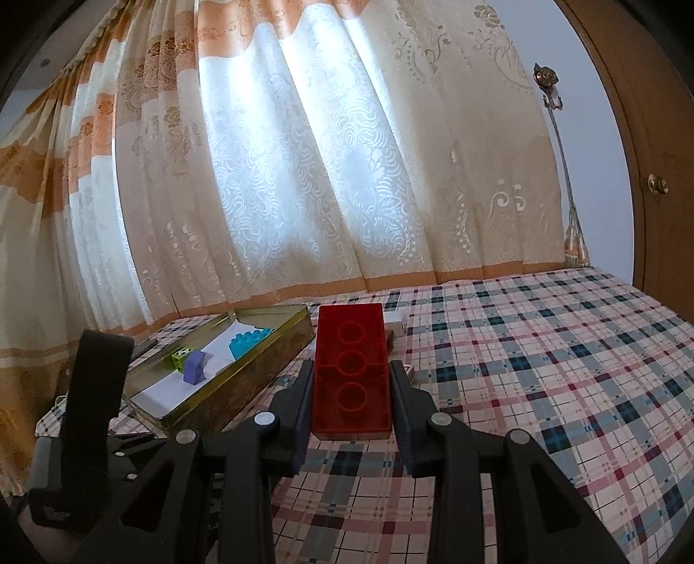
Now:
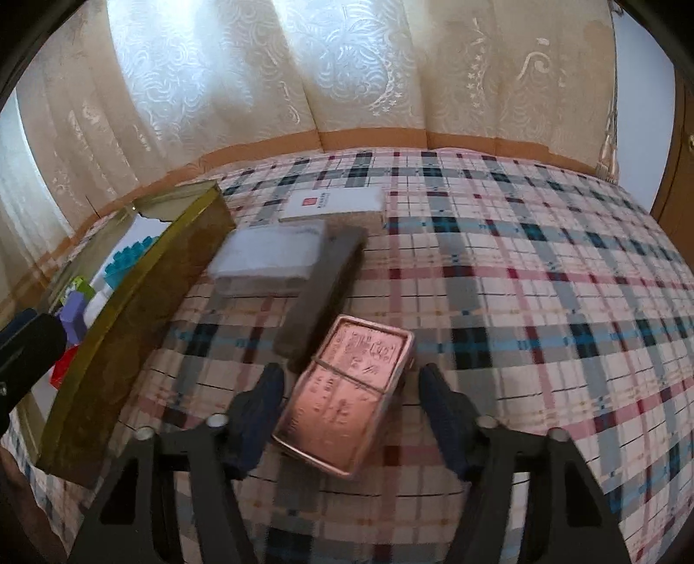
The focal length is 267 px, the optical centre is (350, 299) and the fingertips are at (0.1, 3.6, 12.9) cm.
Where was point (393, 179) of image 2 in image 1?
[412, 307]
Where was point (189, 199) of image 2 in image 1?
[282, 315]
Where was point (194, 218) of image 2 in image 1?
[295, 323]
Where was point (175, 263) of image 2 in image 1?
[283, 345]
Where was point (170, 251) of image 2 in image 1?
[282, 338]
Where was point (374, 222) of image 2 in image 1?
[398, 328]
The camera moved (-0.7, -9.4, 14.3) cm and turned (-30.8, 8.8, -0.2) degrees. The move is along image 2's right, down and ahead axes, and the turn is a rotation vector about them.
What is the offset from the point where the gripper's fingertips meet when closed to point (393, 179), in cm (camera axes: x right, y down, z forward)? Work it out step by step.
Same point in image 1: (412, 307)
Lens distortion: too large to triangulate
Depth: about 26.3 cm
Right of the camera: about 4.6 cm
Down from the camera: about -12.8 cm
Offset = (right, down, depth) - fingertips = (4.6, -12.8, 26.3) - (0.1, 3.6, 12.9) = (4.5, -16.4, 13.4) cm
Between the fingers? no
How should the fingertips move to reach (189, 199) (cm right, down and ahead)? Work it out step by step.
Same point in image 1: (282, 315)
Lens distortion: too large to triangulate
Depth: about 23.7 cm
Right of the camera: about -17.5 cm
Down from the camera: about -10.8 cm
Offset = (right, down, depth) - fingertips = (-17.5, -10.8, 23.7) - (0.1, 3.6, 12.9) = (-17.6, -14.4, 10.8) cm
Between the fingers? no
